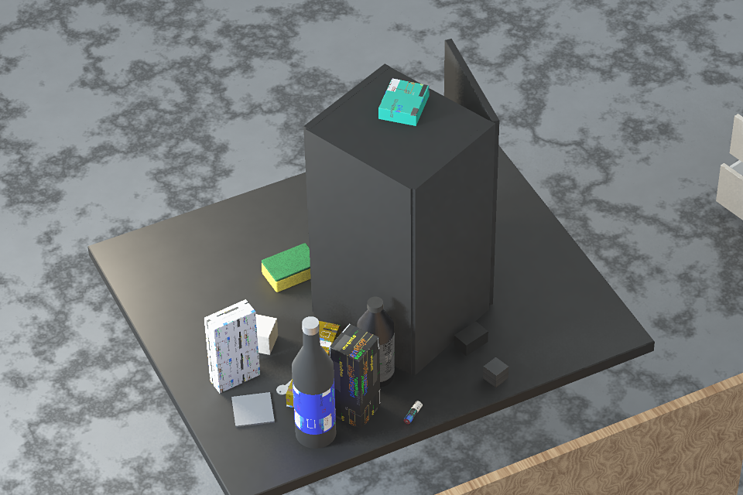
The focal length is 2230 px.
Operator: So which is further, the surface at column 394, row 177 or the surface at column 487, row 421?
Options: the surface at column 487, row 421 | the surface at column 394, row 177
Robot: the surface at column 487, row 421
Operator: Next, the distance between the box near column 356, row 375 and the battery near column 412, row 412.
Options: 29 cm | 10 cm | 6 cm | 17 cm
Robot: 17 cm
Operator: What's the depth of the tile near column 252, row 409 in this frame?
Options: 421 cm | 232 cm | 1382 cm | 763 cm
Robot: 421 cm
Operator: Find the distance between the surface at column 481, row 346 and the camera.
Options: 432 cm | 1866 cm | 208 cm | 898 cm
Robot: 432 cm
